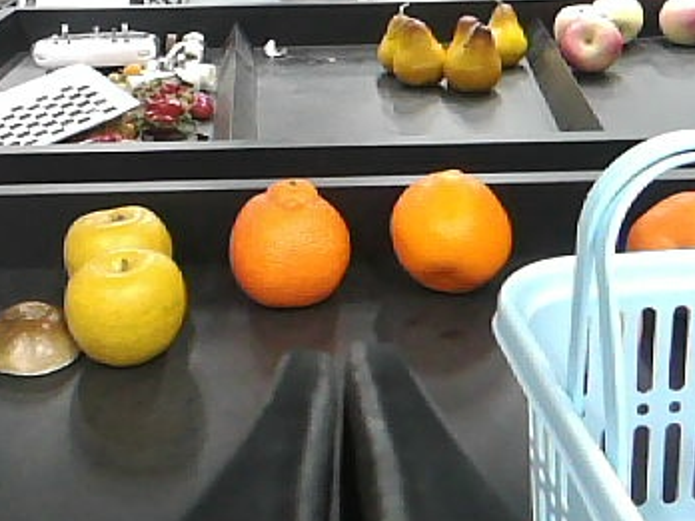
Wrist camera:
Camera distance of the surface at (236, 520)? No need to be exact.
0.08 m
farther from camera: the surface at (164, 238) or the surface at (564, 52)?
The surface at (564, 52)
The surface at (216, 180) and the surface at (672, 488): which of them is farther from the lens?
The surface at (216, 180)
